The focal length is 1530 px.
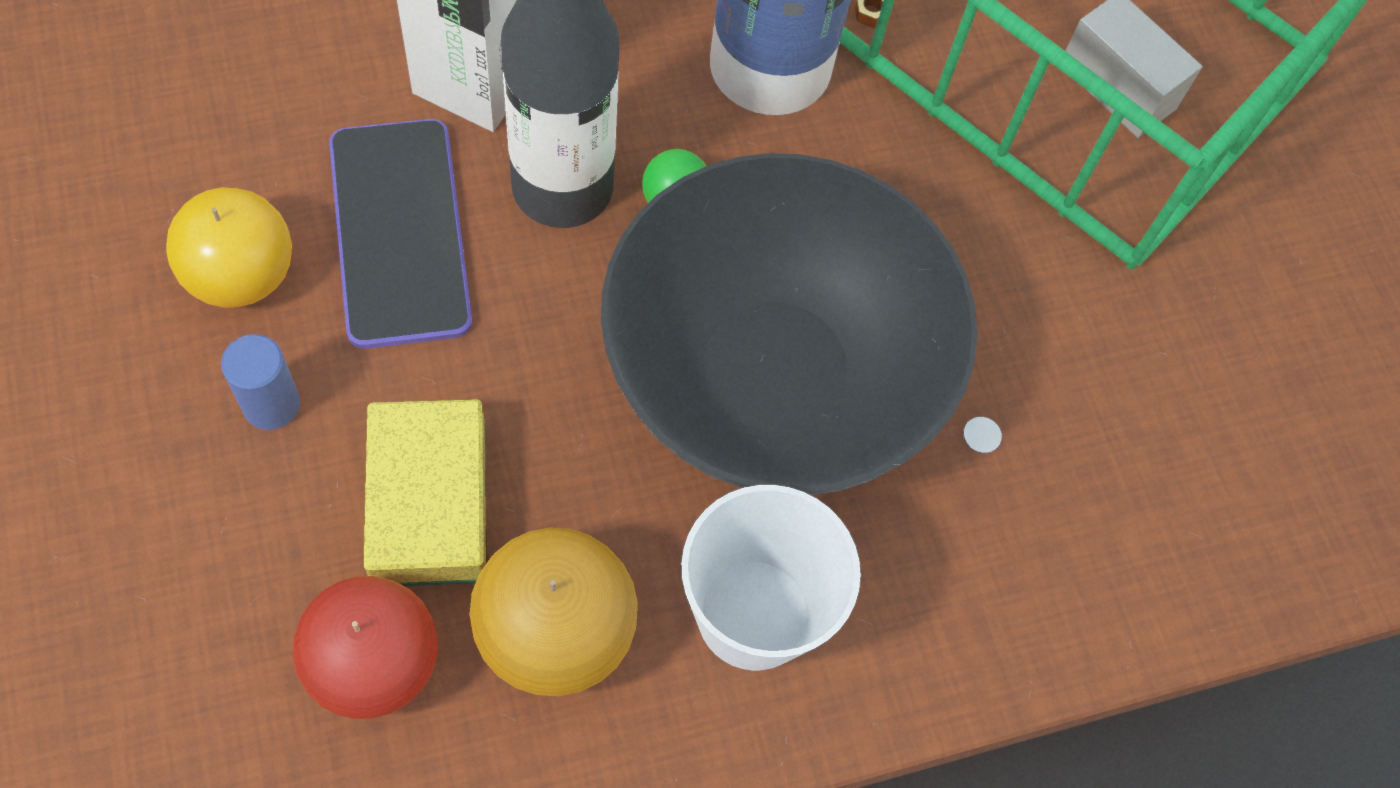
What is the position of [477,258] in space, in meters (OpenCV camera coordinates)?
(-0.127, -0.078, 0.879)

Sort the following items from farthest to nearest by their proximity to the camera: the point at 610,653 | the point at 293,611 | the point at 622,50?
the point at 622,50, the point at 293,611, the point at 610,653

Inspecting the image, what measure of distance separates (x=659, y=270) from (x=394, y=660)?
262mm

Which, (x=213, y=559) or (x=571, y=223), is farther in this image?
(x=571, y=223)

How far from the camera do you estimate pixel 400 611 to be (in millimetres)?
733

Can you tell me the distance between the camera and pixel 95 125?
0.896m

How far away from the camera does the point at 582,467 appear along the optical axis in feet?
2.729

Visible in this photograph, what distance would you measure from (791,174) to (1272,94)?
26.2cm

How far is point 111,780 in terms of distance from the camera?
0.747 m

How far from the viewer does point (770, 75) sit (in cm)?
89.8

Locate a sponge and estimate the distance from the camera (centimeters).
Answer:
[425,492], 78.5 centimeters

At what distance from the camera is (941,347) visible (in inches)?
32.78

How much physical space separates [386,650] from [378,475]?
0.339ft

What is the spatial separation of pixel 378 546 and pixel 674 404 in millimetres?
176

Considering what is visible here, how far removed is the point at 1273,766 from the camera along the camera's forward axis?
1441 millimetres

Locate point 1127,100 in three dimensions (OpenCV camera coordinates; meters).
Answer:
(0.227, -0.156, 0.815)

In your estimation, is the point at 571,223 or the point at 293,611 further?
the point at 571,223

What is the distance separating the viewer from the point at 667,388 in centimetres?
83.8

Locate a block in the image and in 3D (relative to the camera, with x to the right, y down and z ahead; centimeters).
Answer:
(1134, 58), at (25.9, -20.0, 91.5)
